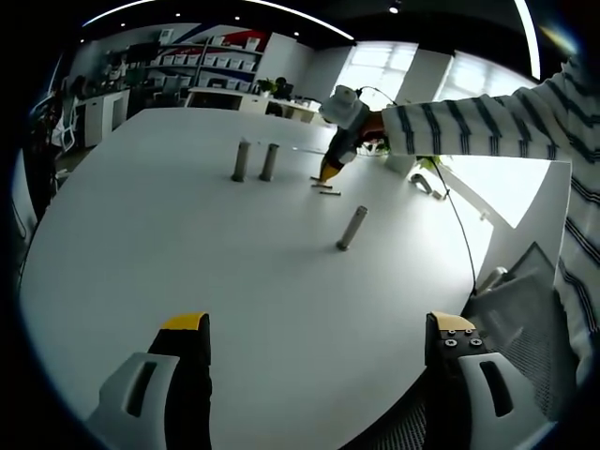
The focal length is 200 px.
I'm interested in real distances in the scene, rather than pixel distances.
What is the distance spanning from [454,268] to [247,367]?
42.1 cm

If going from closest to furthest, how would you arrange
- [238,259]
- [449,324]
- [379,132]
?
[449,324]
[238,259]
[379,132]

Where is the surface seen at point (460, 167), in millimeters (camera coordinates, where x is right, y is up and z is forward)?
(1797, 745, 1835)

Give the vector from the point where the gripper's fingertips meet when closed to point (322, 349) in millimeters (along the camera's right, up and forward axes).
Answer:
(5, -46, 33)

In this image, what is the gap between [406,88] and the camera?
215.2 centimetres

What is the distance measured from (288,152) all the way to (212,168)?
24.8cm

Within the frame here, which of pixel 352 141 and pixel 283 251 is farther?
pixel 352 141

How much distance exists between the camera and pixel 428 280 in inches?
10.89

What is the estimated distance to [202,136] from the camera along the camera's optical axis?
0.43m

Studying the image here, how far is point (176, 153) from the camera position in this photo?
0.32 metres

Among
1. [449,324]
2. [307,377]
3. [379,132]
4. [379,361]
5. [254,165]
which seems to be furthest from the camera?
[254,165]

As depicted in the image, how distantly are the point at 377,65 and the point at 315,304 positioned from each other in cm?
407.5

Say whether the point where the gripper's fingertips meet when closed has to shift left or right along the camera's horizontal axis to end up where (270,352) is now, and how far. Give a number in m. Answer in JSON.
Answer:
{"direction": "left", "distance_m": 0.038}

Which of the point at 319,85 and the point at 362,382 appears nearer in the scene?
the point at 362,382

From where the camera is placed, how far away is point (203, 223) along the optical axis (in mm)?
211

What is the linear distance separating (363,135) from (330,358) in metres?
0.36

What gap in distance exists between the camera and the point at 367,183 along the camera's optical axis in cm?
54.0

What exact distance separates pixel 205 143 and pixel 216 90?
293.7 cm

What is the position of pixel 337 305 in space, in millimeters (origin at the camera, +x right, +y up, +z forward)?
(25, -79, 192)

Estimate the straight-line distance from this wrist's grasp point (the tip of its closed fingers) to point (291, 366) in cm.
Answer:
5.6

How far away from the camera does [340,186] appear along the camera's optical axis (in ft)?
1.46

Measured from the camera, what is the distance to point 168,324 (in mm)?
73

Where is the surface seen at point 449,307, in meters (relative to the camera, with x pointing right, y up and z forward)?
(0.215, -0.126, 0.240)

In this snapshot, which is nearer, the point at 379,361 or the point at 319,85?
the point at 379,361

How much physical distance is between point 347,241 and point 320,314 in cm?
11.0

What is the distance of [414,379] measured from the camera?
139 millimetres

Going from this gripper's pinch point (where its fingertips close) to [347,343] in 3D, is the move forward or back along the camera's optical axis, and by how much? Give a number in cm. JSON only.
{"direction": "forward", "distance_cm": 4.4}
